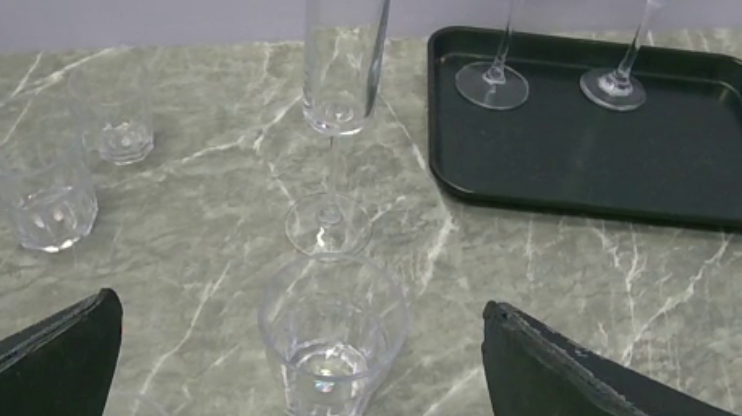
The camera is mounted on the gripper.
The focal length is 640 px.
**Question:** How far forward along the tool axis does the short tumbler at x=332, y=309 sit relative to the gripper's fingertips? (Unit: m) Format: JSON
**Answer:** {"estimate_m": 0.171}

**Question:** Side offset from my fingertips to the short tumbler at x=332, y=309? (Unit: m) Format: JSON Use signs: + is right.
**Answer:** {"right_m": 0.009}

